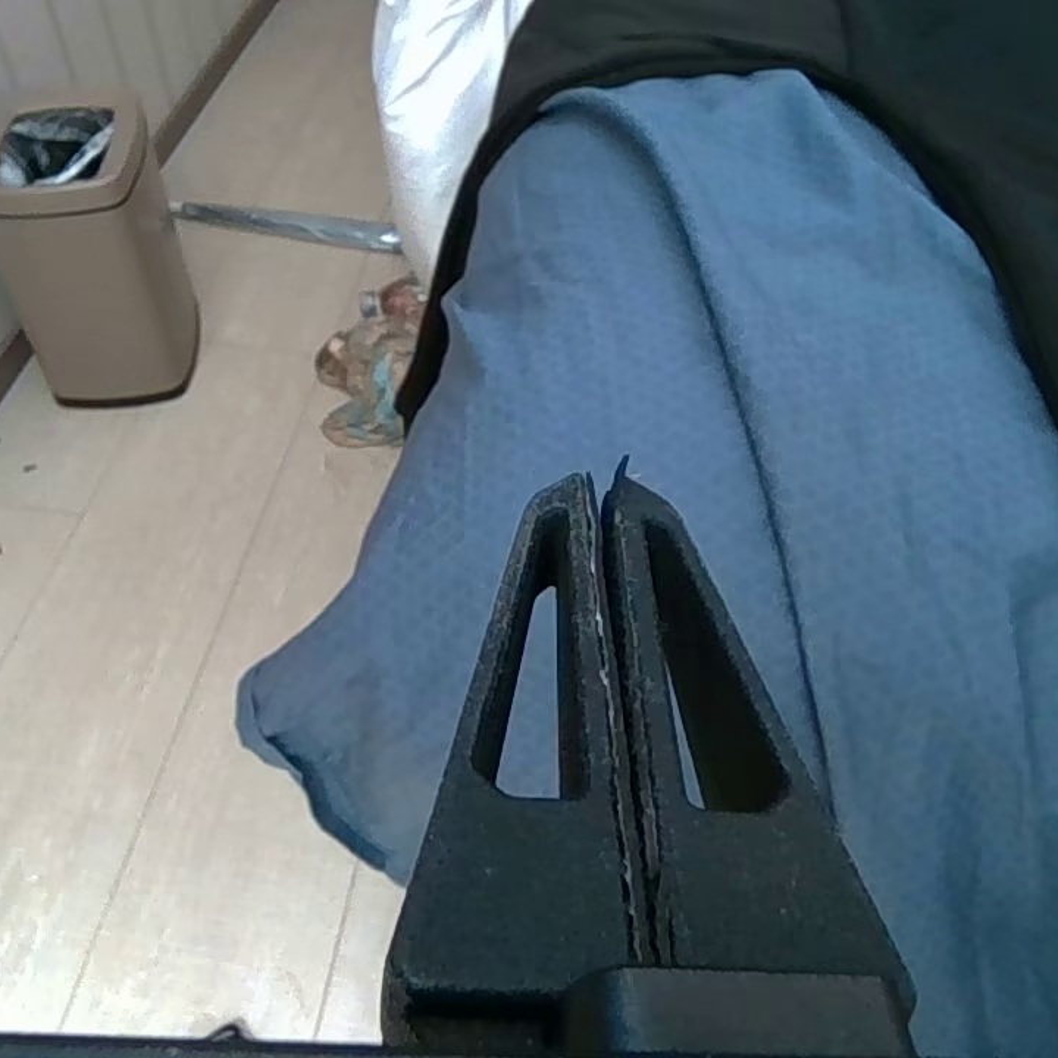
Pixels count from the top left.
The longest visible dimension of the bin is 371 mm.
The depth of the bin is 1039 mm.
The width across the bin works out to 199 mm.
